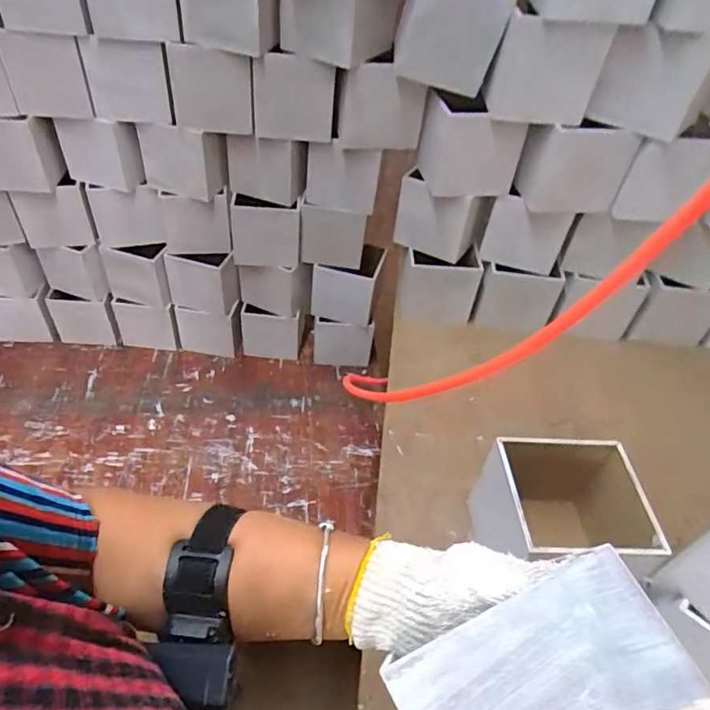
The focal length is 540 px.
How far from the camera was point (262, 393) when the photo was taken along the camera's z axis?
102.6 cm

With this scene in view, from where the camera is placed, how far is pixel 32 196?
34.32 inches

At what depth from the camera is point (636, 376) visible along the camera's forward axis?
2.807 ft

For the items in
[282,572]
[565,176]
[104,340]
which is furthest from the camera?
[104,340]

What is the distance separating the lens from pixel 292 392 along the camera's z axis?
3.381 ft

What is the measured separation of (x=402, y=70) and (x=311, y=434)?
23.03 inches

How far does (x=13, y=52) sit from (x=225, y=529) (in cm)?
77.6

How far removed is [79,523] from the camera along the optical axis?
0.272 m

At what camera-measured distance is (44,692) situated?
0.161 metres

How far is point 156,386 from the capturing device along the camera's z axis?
1022 millimetres

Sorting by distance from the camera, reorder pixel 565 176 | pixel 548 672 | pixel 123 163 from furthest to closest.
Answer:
1. pixel 123 163
2. pixel 565 176
3. pixel 548 672

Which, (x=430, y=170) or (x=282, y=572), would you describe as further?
(x=430, y=170)

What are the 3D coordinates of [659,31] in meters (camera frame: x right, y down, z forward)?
(0.331, -0.350, 0.664)

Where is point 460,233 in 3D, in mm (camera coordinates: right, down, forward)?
(156, -178, 859)

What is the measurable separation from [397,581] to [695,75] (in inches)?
27.83

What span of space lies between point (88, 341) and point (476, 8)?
87.7 cm

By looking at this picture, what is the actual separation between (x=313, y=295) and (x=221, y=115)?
335mm

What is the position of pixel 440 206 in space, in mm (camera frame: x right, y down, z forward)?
(121, -213, 836)

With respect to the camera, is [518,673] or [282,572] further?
[282,572]

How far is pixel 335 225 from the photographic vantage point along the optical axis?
0.939m

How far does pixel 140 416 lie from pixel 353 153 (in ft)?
1.906

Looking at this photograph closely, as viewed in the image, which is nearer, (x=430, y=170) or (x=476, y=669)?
(x=476, y=669)

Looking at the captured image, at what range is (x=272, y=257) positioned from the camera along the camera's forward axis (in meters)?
0.964
